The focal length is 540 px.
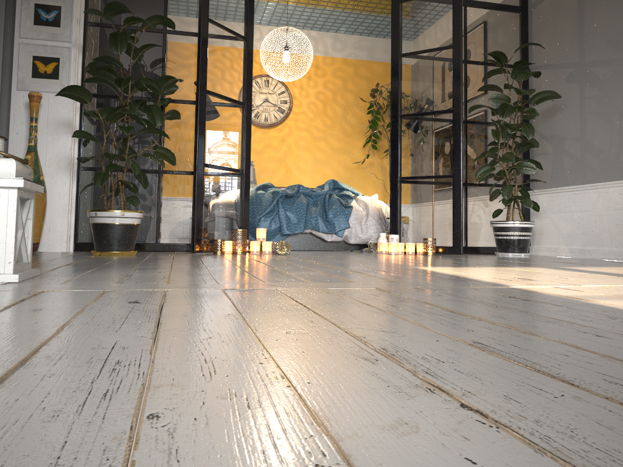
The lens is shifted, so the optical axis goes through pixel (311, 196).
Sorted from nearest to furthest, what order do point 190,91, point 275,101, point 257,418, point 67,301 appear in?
point 257,418 → point 67,301 → point 190,91 → point 275,101

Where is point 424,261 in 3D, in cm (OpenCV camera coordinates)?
(72, 41, 344)

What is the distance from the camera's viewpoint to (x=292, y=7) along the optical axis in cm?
672

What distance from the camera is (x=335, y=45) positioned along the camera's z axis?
7.55 m

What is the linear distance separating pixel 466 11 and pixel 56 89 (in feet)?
11.9

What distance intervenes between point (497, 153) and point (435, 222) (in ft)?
2.97

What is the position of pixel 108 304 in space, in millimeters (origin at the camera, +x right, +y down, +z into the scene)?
(-455, 243, 1206)

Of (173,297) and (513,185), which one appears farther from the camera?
(513,185)

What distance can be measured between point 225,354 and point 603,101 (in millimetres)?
4360

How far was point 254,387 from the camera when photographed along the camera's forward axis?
58cm

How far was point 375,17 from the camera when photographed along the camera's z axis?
275 inches

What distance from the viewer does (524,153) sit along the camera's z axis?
5.10m

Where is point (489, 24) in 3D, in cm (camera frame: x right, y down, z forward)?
(169, -163, 511)

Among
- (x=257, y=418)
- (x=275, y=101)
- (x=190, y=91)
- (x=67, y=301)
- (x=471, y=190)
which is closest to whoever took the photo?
(x=257, y=418)

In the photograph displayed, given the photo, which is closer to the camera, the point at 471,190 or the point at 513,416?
the point at 513,416

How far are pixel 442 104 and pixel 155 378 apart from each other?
4.30m

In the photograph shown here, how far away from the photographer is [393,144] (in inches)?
188

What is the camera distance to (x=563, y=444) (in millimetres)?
440

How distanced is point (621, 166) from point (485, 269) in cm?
208

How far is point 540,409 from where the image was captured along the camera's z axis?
0.53 m

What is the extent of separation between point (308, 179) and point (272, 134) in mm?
784

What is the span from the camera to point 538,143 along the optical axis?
178 inches

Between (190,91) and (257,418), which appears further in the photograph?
(190,91)
